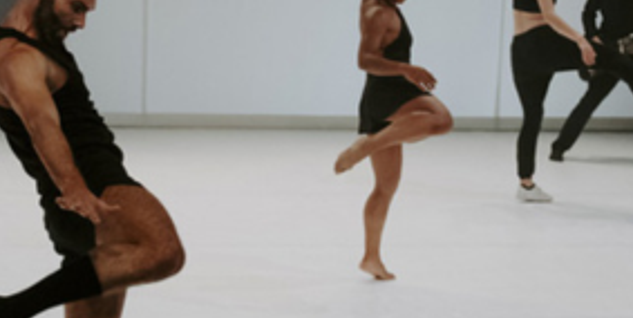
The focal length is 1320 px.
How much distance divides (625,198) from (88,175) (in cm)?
557

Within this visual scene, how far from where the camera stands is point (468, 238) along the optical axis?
6457 mm

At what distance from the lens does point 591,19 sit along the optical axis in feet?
29.6

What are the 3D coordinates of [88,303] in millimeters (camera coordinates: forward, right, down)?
(2854, -490, 310)

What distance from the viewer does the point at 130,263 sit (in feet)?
8.78

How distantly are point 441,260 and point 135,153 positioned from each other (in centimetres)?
386

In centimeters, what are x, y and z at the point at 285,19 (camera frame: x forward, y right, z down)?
(1112, -26, -117)

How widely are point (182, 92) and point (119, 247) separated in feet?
27.8

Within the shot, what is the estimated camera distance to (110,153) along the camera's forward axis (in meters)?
2.88

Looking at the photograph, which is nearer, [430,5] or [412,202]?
[412,202]

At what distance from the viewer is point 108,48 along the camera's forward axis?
1092 cm

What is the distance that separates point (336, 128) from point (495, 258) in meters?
5.44

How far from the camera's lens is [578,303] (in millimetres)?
5168

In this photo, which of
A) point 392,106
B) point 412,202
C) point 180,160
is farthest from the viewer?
point 180,160

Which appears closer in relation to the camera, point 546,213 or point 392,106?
point 392,106

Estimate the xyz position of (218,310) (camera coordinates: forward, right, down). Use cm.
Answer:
(494, -37, 56)

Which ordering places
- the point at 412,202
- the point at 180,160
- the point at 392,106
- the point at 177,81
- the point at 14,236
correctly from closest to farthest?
the point at 392,106 → the point at 14,236 → the point at 412,202 → the point at 180,160 → the point at 177,81

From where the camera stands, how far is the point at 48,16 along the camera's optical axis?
109 inches

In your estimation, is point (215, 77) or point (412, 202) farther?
point (215, 77)

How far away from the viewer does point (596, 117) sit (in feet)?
38.4

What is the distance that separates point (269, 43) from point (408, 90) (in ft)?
19.5

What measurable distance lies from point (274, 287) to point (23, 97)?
2765 millimetres

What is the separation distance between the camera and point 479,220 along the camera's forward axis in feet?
22.9
